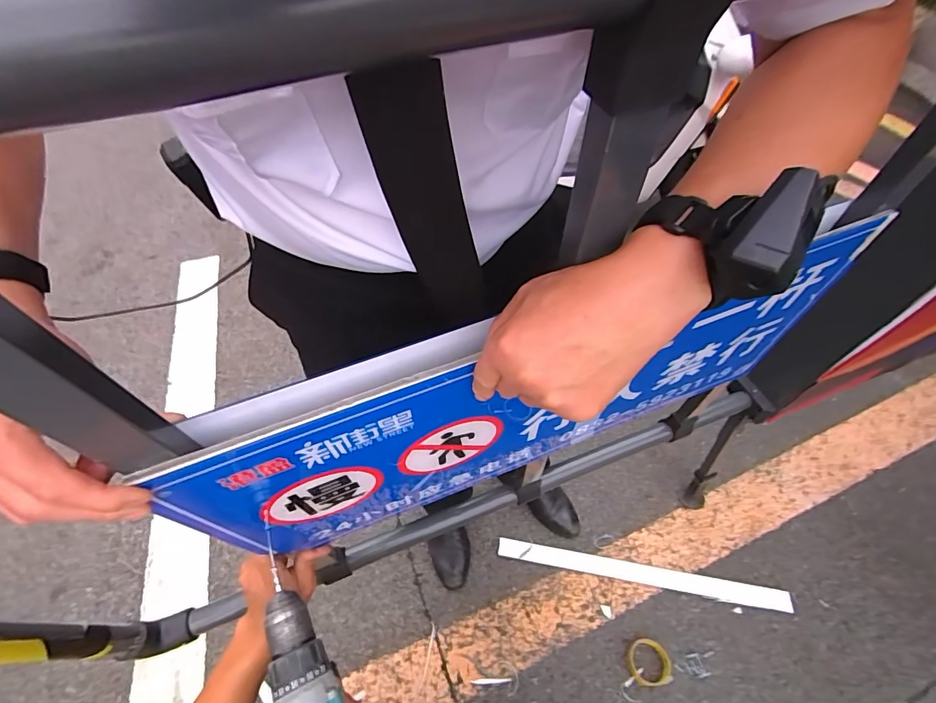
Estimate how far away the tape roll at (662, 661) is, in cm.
96.6
